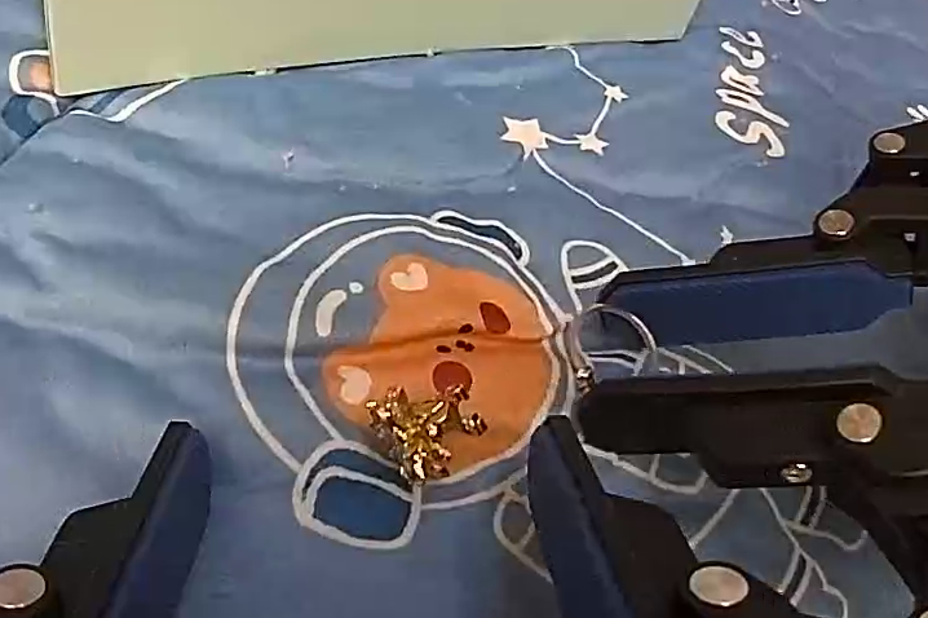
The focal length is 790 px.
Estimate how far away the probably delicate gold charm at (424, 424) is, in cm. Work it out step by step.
True span ≈ 1.7 cm
Edge pixels: (400, 387), (452, 466)
Apparent span = √((452 - 400)² + (466 - 387)²) = 95 px
Depth = focal length × true span / apparent span = 790 × 1.7 / 95 = 14.1 cm
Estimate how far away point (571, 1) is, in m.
0.217
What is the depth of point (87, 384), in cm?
12.5
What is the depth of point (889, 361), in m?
0.168
